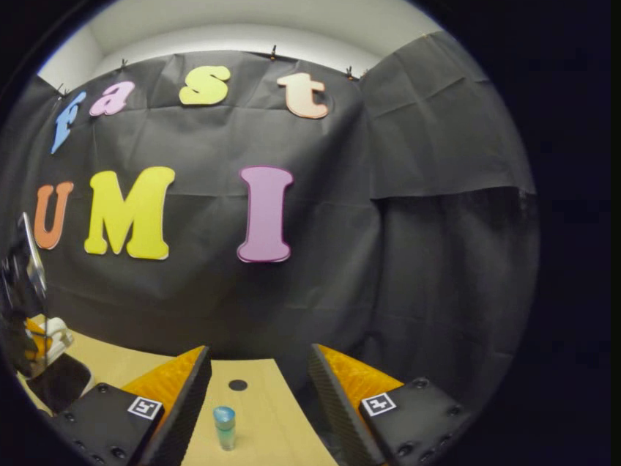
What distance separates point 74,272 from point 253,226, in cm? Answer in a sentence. They're about 64.0 centimetres apart.
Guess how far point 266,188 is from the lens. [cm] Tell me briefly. Close to 71.3 centimetres.
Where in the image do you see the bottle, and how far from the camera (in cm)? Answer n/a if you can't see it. 224,426, 24.7 centimetres
